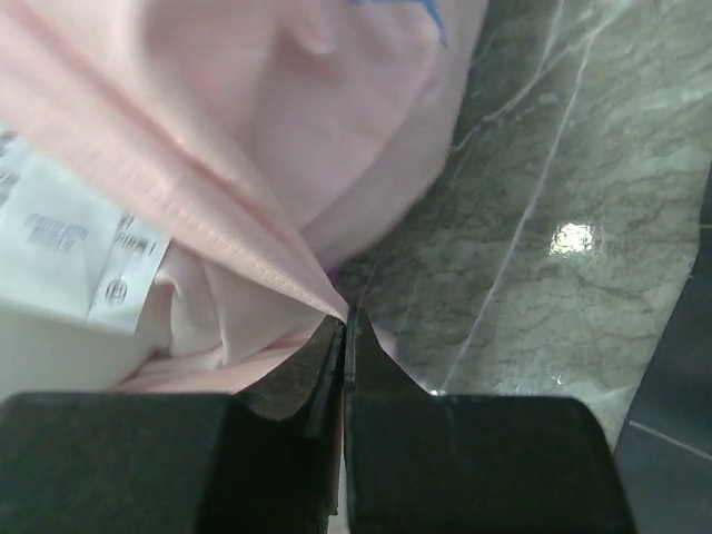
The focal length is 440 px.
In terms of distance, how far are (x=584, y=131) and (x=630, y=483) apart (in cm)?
15.2

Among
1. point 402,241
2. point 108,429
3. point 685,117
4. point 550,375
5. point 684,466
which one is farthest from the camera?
point 402,241

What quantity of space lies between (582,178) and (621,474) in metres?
0.128

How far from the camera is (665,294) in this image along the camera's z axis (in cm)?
18.0

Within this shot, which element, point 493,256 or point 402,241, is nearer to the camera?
point 493,256

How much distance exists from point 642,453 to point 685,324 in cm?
5.4

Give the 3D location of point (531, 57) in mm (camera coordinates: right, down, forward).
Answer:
(84, -105, 219)

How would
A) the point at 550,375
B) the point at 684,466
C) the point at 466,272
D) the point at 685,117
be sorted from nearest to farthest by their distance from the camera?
1. the point at 684,466
2. the point at 685,117
3. the point at 550,375
4. the point at 466,272

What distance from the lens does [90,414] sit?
0.034 meters

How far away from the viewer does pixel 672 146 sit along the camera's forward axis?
181 mm

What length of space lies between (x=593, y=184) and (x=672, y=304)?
61mm

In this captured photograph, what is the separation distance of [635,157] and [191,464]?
214 millimetres

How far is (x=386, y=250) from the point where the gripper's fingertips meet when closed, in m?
0.125

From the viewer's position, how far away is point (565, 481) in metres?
0.030

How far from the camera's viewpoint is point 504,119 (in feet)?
0.744

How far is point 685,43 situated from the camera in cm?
18.0

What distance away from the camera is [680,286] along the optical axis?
0.582 ft

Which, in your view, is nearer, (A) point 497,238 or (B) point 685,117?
(B) point 685,117

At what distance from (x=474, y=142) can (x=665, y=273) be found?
11.1cm

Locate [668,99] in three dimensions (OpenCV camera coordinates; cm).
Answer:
(12.8, -7.0, 18.3)

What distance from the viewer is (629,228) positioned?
0.623ft

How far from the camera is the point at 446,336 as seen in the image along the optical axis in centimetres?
24.2

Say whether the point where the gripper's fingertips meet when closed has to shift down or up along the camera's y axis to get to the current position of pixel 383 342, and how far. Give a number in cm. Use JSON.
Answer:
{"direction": "down", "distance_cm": 2.9}

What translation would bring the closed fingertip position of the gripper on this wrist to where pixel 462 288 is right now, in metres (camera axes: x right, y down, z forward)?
(0.058, -0.005, 0.089)

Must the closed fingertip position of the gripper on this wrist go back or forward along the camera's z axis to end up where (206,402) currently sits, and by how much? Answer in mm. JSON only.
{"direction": "back", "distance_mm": 114}

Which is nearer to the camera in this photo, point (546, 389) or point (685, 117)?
point (685, 117)

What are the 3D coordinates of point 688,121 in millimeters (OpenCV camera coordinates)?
(133, -59, 178)
